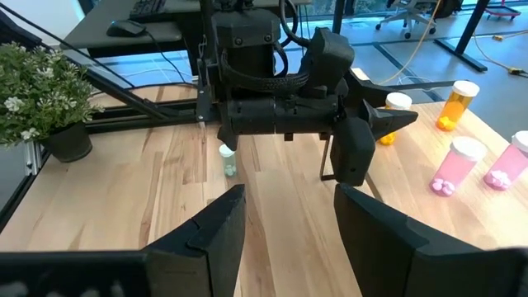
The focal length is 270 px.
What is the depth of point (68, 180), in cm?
49.4
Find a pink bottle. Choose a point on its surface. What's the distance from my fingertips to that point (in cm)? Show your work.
Where the fingertips would meet: at (295, 193), depth ~ 10.9 cm
Pink bottle: at (468, 151), depth ~ 23.8 cm
Forward = object depth - fingertip depth = 23.8 - 10.9 = 12.9 cm
Right of the fingertips ~ 16.8 cm
Down from the fingertips ~ -1.6 cm
Total distance = sqrt(forward**2 + right**2 + down**2) = sqrt(12.9**2 + 16.8**2 + (-1.6)**2) = 21.2 cm
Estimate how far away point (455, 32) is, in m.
3.144
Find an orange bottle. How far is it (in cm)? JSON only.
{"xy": [466, 89], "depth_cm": 31.6}
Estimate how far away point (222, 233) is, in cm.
6.9
